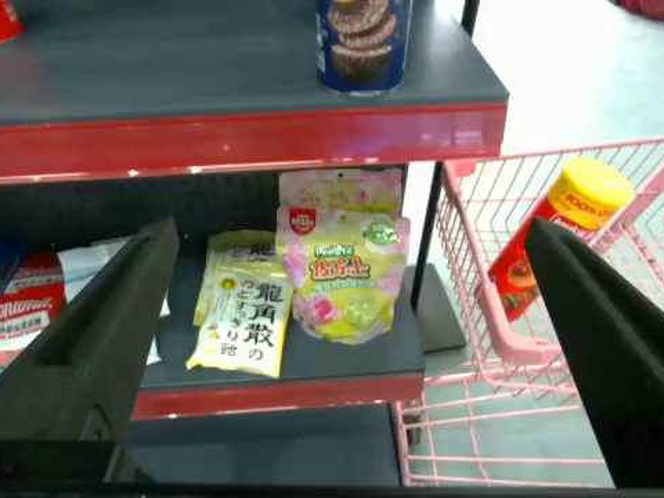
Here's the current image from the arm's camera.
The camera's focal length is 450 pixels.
**How far is the yellow cap at [596, 183] from where the picture was taken?**
About 45.3 cm.

**Compare the depth of the spot at [244, 245] and the spot at [191, 462]; which is closer to the camera?**
The spot at [244, 245].

**Guess how far the spot at [151, 46] is from the lens.**
About 40.8 cm.

**Compute the depth of the spot at [136, 143] in camera coordinates.**
About 32.3 cm.

